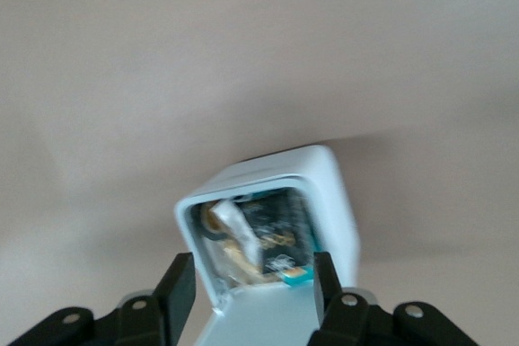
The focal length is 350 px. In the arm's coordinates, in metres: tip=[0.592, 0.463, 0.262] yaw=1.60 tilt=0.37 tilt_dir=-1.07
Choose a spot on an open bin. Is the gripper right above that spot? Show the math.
Open bin: at (331, 193)
Spot straight below the gripper: (337, 134)
Offset right in the image ~ 0.006 m
Offset up in the image ~ -0.043 m
Image right, in the arm's axes = (cos(yaw), sin(yaw)) = (cos(1.60), sin(1.60)) = (-0.029, 1.000)
Image up, in the arm's axes = (-sin(yaw), cos(yaw)) = (-1.000, -0.029)
Move = offset right * image right + offset up * image up = 0.006 * (-0.029, 1.000) + (-0.043) * (-1.000, -0.029) = (0.043, 0.007) m
New position = tip + move = (0.592, 0.463) + (0.043, 0.007) = (0.635, 0.470) m
Length of the move = sqrt(0.043**2 + 0.007**2) = 0.044 m
Lined up (within 0.02 m)? 0.044 >= 0.02, so no
